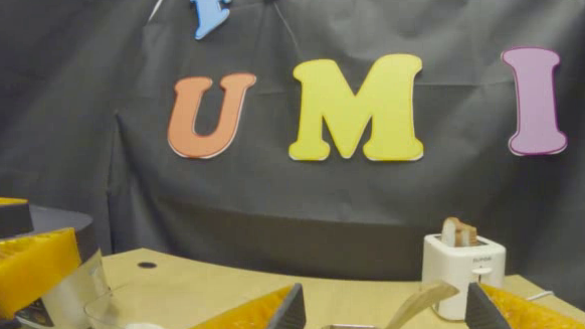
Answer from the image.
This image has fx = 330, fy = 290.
**which one closer to camera, pixel (486, 170) or the wooden spoon at (396, 324)?**
I'd say the wooden spoon at (396, 324).

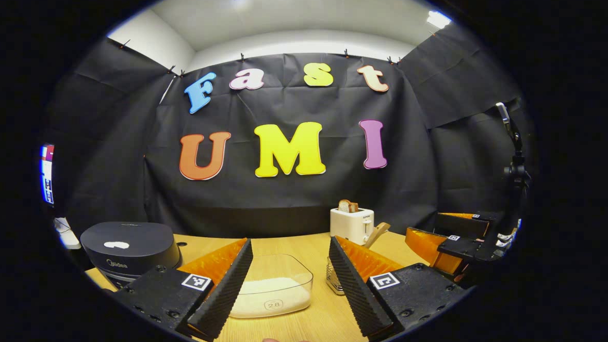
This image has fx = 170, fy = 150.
**which one closer to camera, pixel (244, 178) or the holder at (331, 278)?**
I'd say the holder at (331, 278).

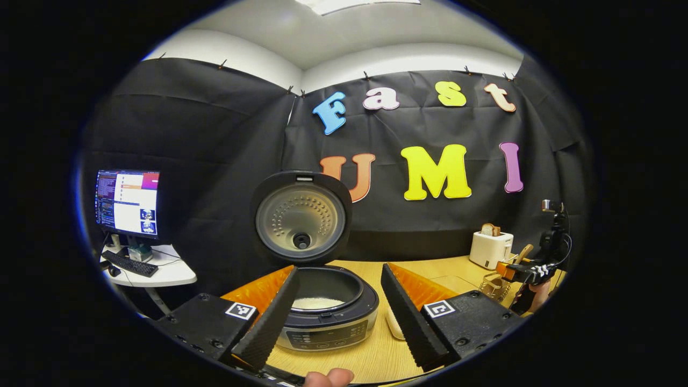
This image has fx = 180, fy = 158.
**which one closer to camera, the rice cooker at (322, 309) or pixel (417, 288)?**
I'd say pixel (417, 288).

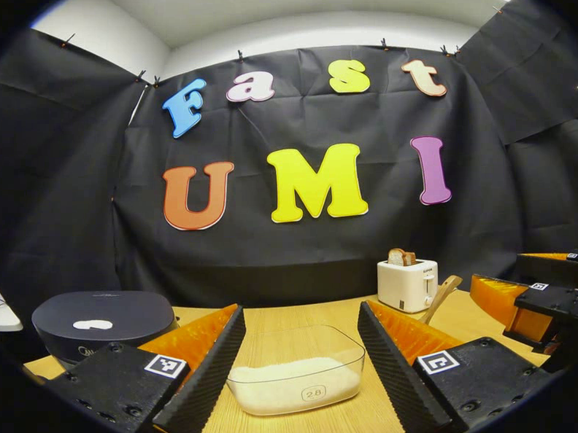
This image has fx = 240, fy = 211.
**which one closer to camera, the white toaster at (408, 285) or the table at (306, 316)?**
I'd say the white toaster.

